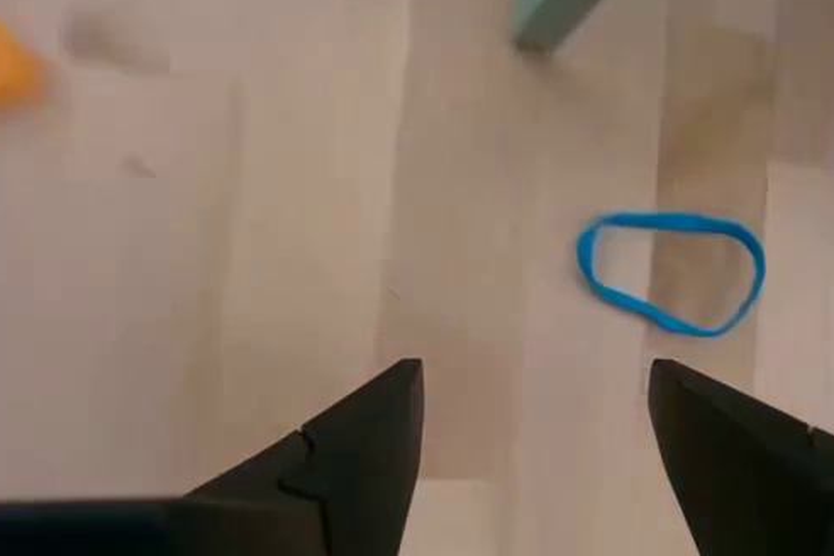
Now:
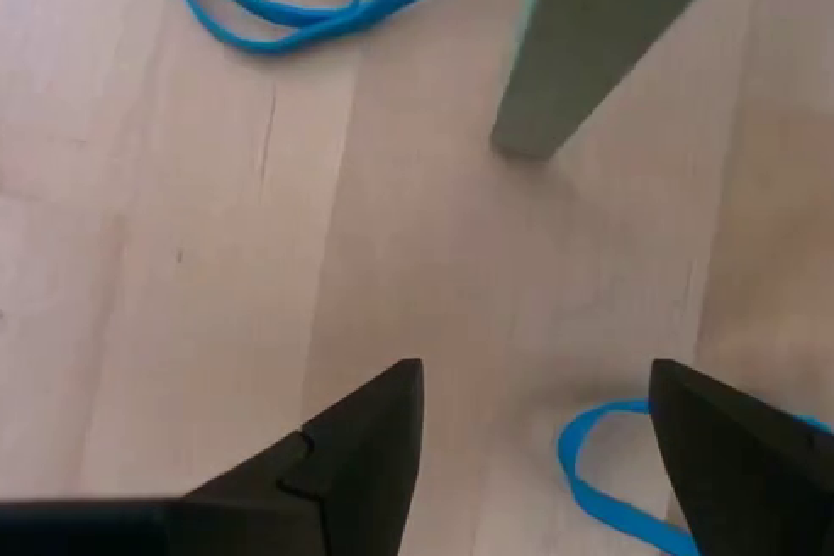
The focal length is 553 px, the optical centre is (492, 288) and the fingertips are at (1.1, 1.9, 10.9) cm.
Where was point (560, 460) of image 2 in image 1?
[579, 264]
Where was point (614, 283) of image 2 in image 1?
[602, 145]
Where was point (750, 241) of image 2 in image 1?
[683, 117]
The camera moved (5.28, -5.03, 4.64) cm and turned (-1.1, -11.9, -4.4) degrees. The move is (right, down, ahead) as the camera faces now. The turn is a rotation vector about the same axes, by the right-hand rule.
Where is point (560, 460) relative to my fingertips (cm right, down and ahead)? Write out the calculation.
Match in image 1: (579, 264)
Lens distortion: small
With the camera's turn undone = (579, 264) rotated by (1.1, 11.9, 4.4) degrees = (705, 263)
Shift in y = 263 - 460 = -197 px
Pixels from centre = 263 - 288 = -25 px
Depth = (focal length · move down - pixels from centre · move ahead) / shift = (553 · (-5.03) - (-25) · 4.64) / (-197) = (-2781.59 - (-116)) / (-197) = -2665.59 / (-197) = 13.5 cm
Right of the camera = (x - centre x) · depth / focal length = (560 - 492) · 13.5 / 553 = 1.7 cm
Down from the camera = (y - centre y) · depth / focal length = (460 - 288) · 13.5 / 553 = 4.2 cm
Offset = (right, down, depth) - fingertips = (1.7, 4.2, 13.5) - (1.1, 1.9, 10.9) = (0.6, 2.3, 2.6) cm
Between the fingers? no
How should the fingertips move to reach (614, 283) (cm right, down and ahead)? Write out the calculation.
Match in image 1: (602, 145)
Lens distortion: small
With the camera's turn undone = (602, 145) rotated by (1.1, 11.9, 4.4) degrees = (742, 137)
Shift in y = 137 - 283 = -146 px
Pixels from centre = 137 - 288 = -151 px
Depth = (focal length · move down - pixels from centre · move ahead) / shift = (553 · (-5.03) - (-151) · 4.64) / (-146) = (-2781.59 - (-700.64)) / (-146) = -2080.95 / (-146) = 14.3 cm
Right of the camera = (x - centre x) · depth / focal length = (614 - 492) · 14.3 / 553 = 3.2 cm
Down from the camera = (y - centre y) · depth / focal length = (283 - 288) · 14.3 / 553 = -0.1 cm
Offset = (right, down, depth) - fingertips = (3.2, -0.1, 14.3) - (1.1, 1.9, 10.9) = (2.1, -2.0, 3.4) cm
Between the fingers? no
